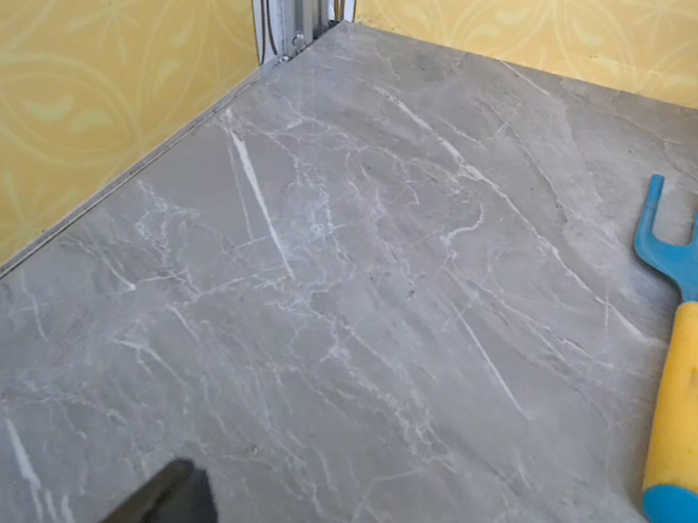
I need to know which is nearer the camera, the surface at (340, 483) or the surface at (655, 272).
A: the surface at (655, 272)
B: the surface at (340, 483)
Answer:
B
I need to know which is nearer the camera, the surface at (93, 186) or the surface at (514, 463).
A: the surface at (514, 463)
B: the surface at (93, 186)
Answer:
A
I need to know which is nearer the camera, the surface at (325, 217) or the surface at (506, 397).
A: the surface at (325, 217)
B: the surface at (506, 397)
Answer:
B
Checking: how far is the surface at (129, 427) from my camera right now?
A: 53 centimetres
B: 25 centimetres
Answer:
B
how far apart the surface at (93, 186) and the surface at (340, 483)
A: 10 centimetres
B: 16 centimetres
C: 27 centimetres
Answer:
C
